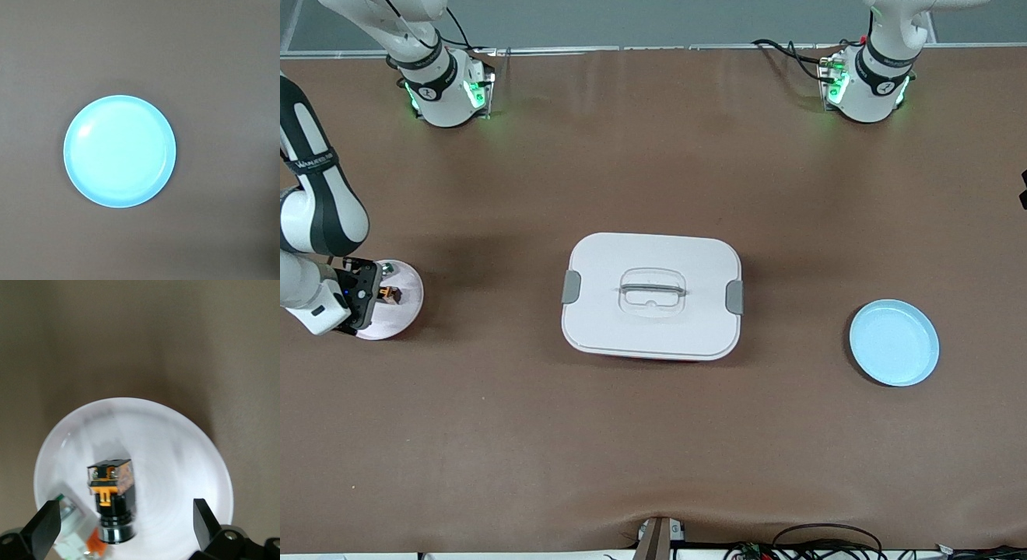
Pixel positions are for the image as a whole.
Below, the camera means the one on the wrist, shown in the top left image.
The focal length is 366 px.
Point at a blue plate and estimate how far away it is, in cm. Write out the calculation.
Pixel: (121, 151)
Opposite edges: (63, 151), (176, 151)
Size in the image = 176 − 63 = 113 px
Real size ≈ 18.8 cm
Depth = focal length × real size ÷ size in the image = 366 × 18.8 ÷ 113 = 60.9 cm
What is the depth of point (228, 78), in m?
0.60
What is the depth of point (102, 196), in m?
0.62
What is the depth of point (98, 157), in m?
0.62
